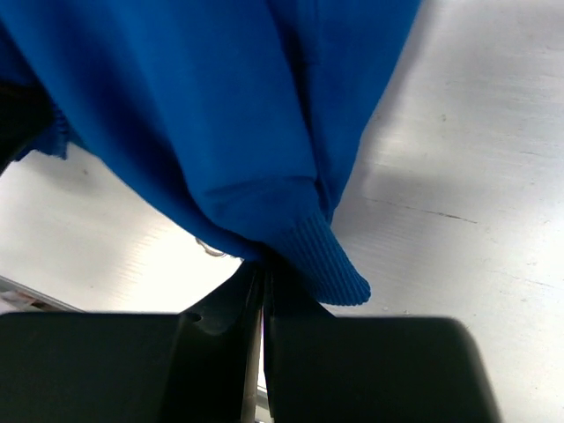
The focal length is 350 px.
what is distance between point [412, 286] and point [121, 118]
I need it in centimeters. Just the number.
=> 12.4
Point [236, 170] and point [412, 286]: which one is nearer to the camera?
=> point [236, 170]
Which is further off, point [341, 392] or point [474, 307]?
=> point [474, 307]
